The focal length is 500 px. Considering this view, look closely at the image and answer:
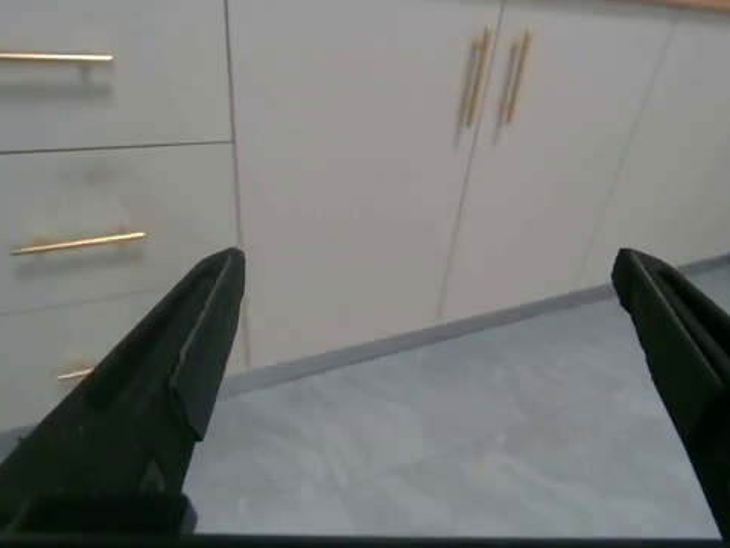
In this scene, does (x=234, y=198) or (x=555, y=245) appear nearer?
(x=234, y=198)

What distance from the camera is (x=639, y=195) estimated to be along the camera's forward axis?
1171 mm

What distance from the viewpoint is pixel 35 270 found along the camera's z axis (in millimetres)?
647

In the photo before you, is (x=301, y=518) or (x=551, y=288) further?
(x=551, y=288)

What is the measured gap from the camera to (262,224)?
76.1 centimetres

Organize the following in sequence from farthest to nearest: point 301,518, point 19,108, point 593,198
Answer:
point 593,198 > point 301,518 > point 19,108

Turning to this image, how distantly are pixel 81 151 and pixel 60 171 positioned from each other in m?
0.034

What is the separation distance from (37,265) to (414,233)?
579 mm

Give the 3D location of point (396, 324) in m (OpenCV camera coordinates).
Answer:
(0.069, 0.109, 1.061)

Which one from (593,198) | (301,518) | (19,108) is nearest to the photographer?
(19,108)

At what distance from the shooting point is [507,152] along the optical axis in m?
0.894

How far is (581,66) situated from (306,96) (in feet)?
1.657

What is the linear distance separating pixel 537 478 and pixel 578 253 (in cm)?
58.8

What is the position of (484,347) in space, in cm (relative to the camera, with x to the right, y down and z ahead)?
(26.3, 16.2, 107.4)

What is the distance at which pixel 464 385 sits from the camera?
99.2cm

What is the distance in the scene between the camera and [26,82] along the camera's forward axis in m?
0.534

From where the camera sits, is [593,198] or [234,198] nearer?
[234,198]

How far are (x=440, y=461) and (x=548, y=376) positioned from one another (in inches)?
13.14

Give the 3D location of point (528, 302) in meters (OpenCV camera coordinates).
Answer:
(0.418, 0.072, 1.240)

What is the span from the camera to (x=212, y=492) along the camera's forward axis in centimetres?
77.6

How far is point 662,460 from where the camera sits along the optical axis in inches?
36.33

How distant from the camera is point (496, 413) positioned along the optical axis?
0.957m

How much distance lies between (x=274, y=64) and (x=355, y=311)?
19.41 inches
